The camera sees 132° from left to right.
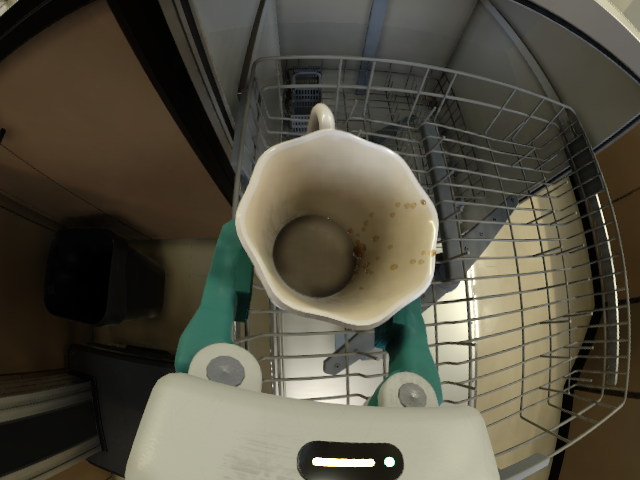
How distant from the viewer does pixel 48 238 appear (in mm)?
574

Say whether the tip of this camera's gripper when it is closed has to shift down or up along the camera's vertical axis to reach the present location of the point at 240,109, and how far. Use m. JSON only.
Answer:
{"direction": "up", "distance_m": 0.142}

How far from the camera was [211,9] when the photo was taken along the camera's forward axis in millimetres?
166

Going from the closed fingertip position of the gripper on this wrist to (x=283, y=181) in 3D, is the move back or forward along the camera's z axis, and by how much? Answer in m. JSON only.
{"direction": "back", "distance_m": 0.019}

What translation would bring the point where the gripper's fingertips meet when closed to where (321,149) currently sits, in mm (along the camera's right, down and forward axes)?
(1, -42, -23)

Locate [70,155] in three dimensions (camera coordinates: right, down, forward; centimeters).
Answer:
(-43.5, -14.7, 32.8)

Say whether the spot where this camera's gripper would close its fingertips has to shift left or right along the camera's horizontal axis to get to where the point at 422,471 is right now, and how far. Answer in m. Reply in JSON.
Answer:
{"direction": "right", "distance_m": 0.019}

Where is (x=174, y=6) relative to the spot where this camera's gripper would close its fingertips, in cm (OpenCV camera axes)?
(-10.7, -18.0, 1.0)

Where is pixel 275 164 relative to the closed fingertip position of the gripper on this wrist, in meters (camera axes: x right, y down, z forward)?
(-0.015, -0.034, -0.031)

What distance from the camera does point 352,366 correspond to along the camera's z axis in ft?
2.123

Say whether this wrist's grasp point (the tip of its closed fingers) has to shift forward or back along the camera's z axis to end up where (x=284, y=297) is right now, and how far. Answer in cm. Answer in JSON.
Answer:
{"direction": "back", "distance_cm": 4.7}

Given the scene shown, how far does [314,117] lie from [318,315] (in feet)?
0.270

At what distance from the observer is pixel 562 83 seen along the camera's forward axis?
0.309 meters

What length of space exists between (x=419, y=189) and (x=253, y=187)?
0.059m

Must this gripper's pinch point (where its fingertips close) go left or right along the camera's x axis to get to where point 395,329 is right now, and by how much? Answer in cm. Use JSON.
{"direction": "right", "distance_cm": 2.7}

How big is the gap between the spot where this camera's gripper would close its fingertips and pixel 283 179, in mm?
40

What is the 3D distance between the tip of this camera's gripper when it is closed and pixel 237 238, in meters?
0.039

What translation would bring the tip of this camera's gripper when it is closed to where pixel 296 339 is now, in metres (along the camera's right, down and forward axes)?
(-0.059, 0.240, 0.538)

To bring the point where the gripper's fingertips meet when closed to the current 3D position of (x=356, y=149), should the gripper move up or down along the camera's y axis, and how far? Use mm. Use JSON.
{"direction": "up", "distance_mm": 43}

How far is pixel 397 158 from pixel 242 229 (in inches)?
2.45
